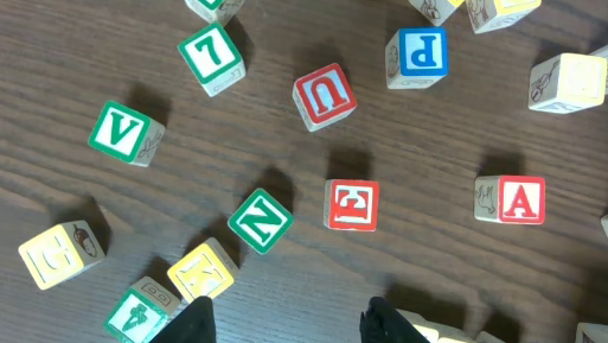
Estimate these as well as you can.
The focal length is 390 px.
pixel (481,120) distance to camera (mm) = 275
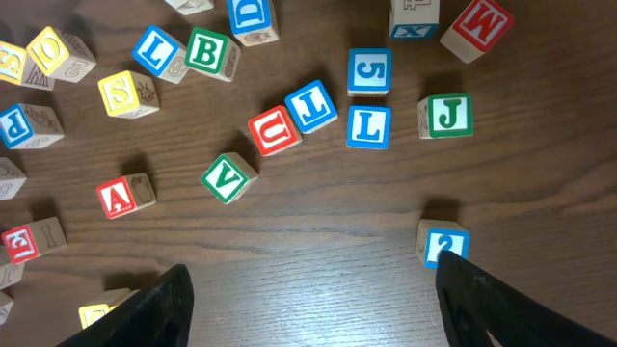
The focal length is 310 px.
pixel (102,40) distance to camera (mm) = 279
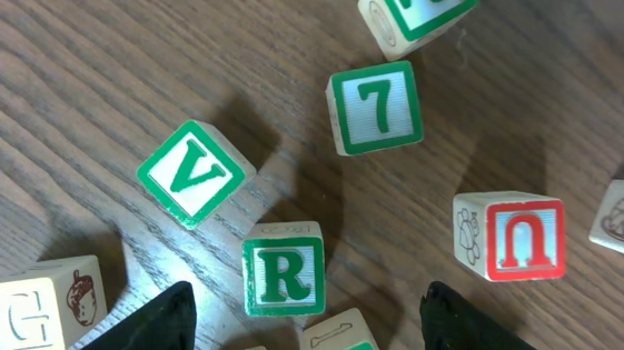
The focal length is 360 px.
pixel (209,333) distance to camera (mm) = 165
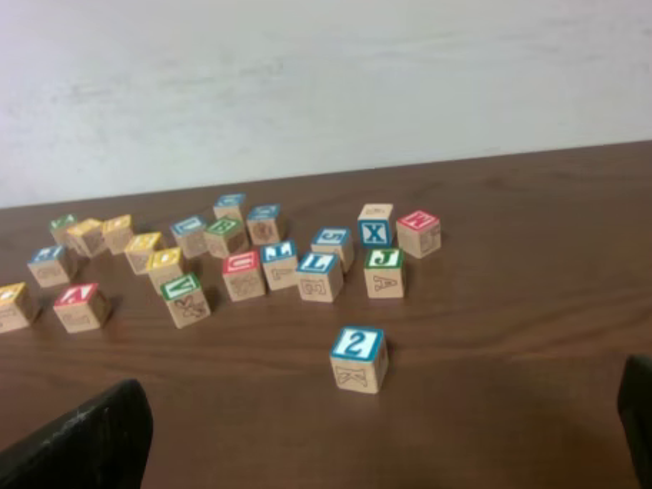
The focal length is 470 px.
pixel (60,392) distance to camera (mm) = 364
